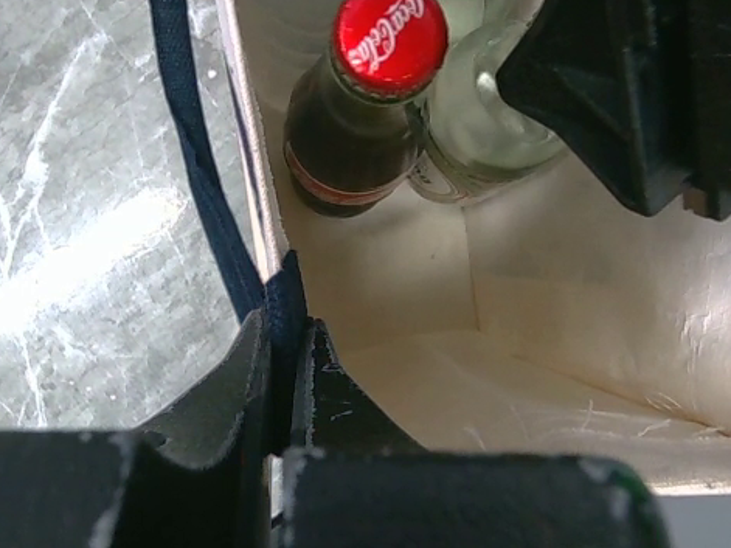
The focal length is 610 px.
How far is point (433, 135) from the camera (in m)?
0.265
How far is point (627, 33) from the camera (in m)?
0.127
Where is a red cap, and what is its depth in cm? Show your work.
Position in the image: (391, 31)
Endpoints: (334, 37), (446, 37)
Size in pixels = 446 - 334 = 112 px
Real size ~ 2.8 cm
Distance from the camera = focal length * real size / size in pixels = 610 * 2.8 / 112 = 15.2 cm
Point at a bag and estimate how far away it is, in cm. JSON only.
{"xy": [543, 319], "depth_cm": 29.6}
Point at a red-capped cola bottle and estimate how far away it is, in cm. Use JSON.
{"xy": [354, 121], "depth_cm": 19.0}
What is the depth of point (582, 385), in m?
0.255
